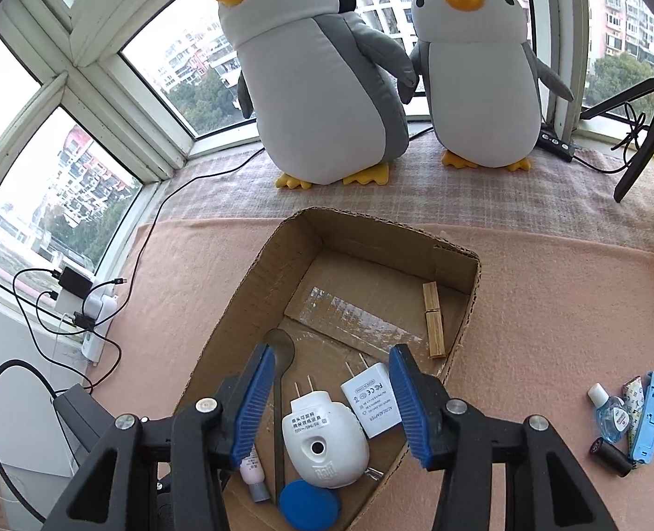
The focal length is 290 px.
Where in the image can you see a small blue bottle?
[609,412]

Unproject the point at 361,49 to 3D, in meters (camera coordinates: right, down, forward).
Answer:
(0.032, -0.206, 0.216)

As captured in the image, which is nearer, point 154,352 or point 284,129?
point 284,129

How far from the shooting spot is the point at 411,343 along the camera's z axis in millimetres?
215

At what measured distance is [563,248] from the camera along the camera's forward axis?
7.89 inches

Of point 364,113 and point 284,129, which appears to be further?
point 284,129

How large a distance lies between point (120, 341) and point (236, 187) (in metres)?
0.323

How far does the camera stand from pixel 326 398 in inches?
7.21

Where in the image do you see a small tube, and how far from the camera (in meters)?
[253,473], 0.190 meters

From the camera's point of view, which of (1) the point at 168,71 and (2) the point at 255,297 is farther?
(1) the point at 168,71

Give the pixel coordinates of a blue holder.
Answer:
[650, 417]

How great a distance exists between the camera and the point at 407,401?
85mm

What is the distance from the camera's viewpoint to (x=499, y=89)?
0.186 metres

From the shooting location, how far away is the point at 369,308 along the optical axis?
243 millimetres

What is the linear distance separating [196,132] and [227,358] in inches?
20.66

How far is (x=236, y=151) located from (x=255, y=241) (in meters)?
0.245

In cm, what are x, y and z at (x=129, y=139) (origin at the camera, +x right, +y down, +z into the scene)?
(-41.1, -26.7, 45.1)

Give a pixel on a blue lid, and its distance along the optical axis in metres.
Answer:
[309, 505], 0.161 metres

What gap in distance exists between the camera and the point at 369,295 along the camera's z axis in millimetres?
250

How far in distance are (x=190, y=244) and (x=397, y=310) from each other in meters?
0.324

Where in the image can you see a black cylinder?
(611, 456)

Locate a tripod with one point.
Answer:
[650, 142]

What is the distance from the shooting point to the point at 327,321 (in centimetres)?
25.1
